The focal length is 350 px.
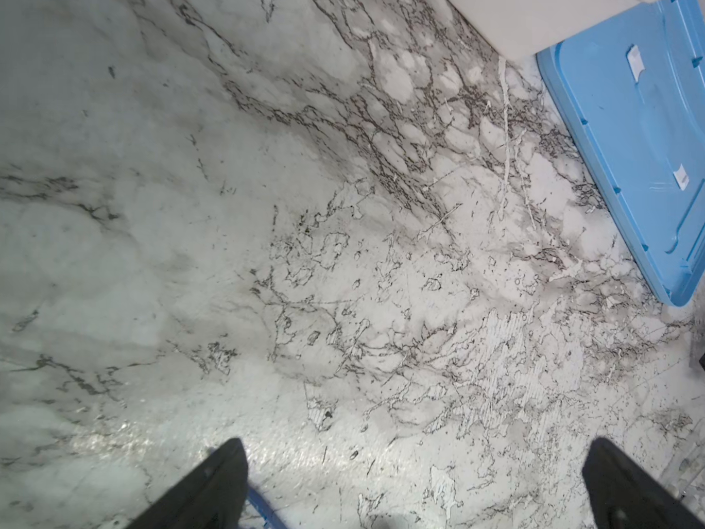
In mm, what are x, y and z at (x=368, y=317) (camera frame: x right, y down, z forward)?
(13, 33, 230)

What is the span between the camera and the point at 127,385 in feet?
0.630

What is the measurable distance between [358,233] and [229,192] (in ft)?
0.249

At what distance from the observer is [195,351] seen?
200 millimetres

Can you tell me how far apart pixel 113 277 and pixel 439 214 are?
18.8cm

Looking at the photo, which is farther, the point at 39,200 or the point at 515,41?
the point at 515,41

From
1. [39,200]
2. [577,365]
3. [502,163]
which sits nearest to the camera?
[39,200]

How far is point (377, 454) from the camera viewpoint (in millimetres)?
236

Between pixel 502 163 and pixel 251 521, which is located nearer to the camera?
pixel 251 521

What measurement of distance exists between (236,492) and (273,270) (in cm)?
12.6

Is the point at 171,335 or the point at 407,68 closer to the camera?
the point at 171,335

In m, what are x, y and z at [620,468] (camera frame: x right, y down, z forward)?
(0.062, 0.044, 0.070)

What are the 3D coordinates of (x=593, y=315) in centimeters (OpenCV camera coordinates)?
(23.7, 4.7, 30.4)

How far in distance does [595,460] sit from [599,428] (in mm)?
321

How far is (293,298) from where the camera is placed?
0.215m

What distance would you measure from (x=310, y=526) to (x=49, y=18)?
0.278 metres

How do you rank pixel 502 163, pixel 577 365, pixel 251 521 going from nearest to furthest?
pixel 251 521
pixel 502 163
pixel 577 365

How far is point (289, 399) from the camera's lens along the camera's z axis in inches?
8.52

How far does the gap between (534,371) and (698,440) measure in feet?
1.120

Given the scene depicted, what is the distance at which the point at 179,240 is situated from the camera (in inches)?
7.69

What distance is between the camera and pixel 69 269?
7.22 inches

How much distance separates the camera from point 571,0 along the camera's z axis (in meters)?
0.181

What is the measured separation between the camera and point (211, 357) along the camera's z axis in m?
0.203
